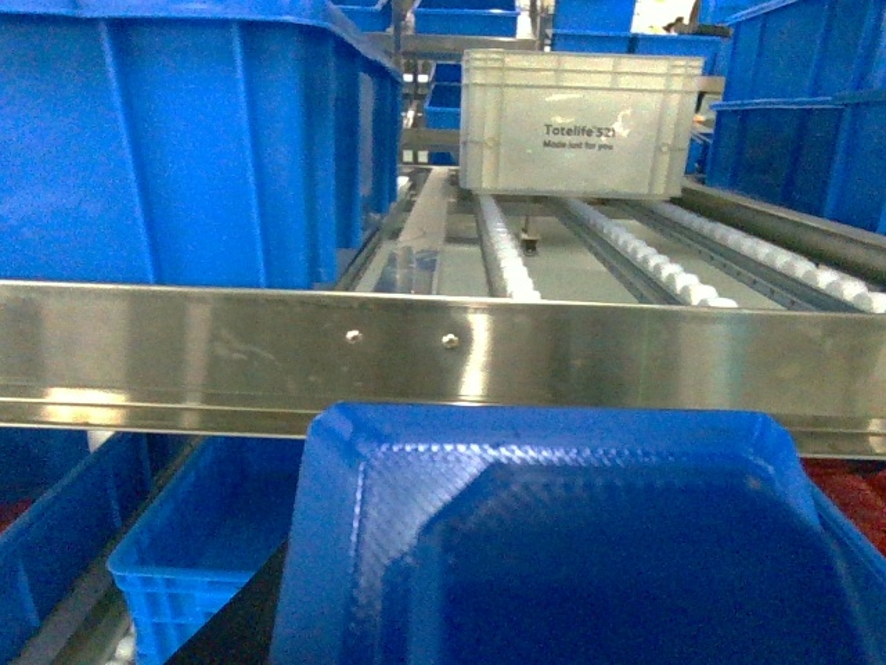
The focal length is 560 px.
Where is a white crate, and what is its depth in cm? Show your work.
Location: (555, 123)
Endpoints: (461, 120), (689, 129)
Span in pixels = √((689 - 461)² + (129 - 120)²) = 228 px
Actual span ≈ 37.4 cm
Distance = focal length · actual span / span in pixels = 560 · 37.4 / 228 = 91.9 cm
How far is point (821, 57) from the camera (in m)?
0.818
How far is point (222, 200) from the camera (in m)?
0.316
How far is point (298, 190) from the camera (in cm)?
31.6
